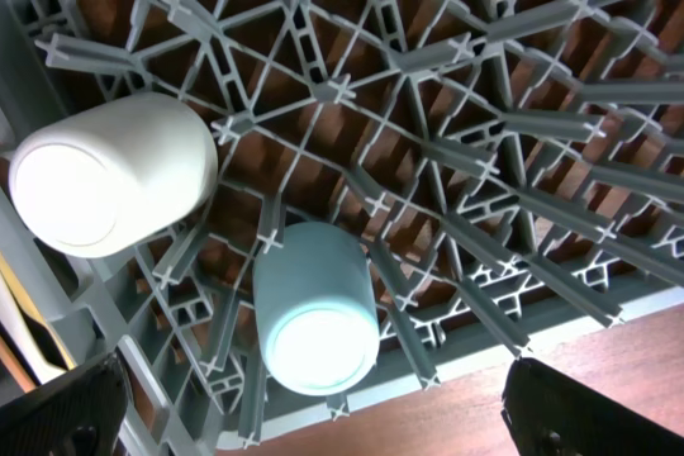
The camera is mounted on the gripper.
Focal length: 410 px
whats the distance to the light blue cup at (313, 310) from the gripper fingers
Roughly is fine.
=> ~102 mm
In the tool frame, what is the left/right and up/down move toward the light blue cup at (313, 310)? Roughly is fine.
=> 2 mm to the left, 47 mm down
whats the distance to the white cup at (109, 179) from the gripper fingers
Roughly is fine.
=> ~123 mm
